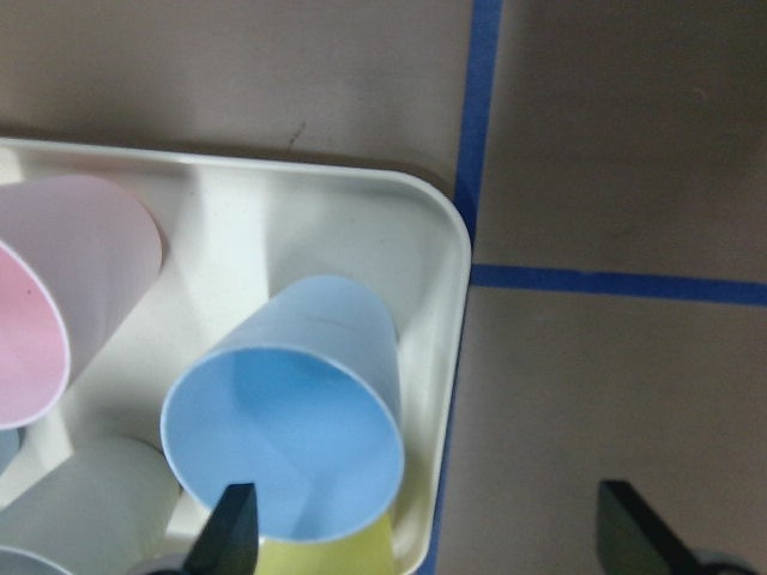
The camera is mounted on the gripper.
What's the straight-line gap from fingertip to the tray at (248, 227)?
5.1 inches
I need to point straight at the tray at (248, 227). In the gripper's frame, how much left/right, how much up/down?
left 2.8 inches, up 3.0 inches
